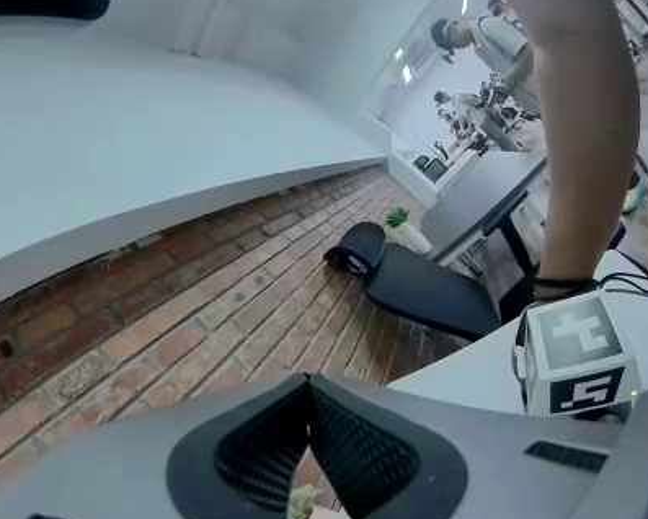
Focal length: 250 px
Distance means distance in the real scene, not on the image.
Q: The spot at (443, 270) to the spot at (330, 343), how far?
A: 599 mm
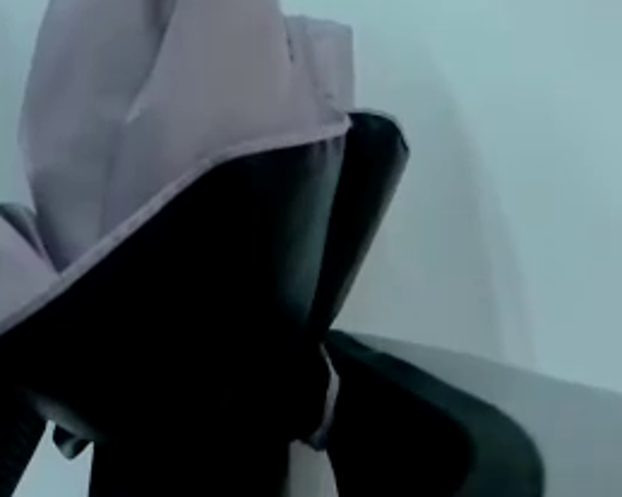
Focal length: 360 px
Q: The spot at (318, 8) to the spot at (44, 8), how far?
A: 154 mm
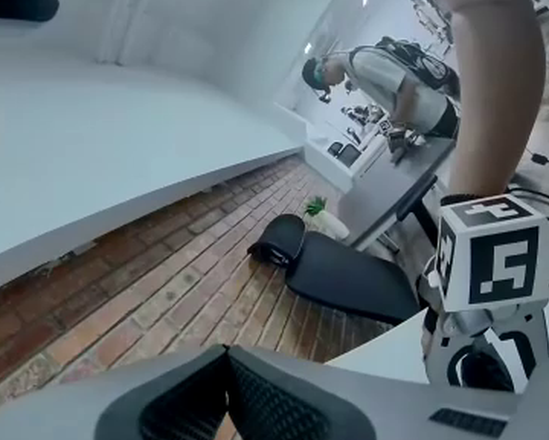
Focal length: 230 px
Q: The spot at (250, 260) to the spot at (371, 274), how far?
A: 470 mm
